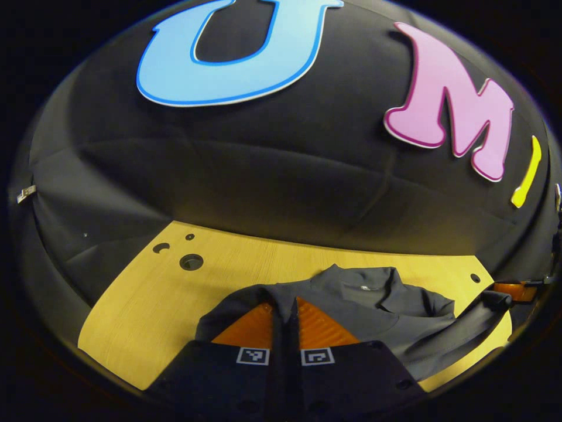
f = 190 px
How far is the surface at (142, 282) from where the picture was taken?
About 10.4 in.

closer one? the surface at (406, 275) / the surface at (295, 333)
The surface at (295, 333).

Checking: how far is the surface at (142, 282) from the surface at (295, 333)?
About 13.4 in.

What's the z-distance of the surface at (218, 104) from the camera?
About 8.2 in.

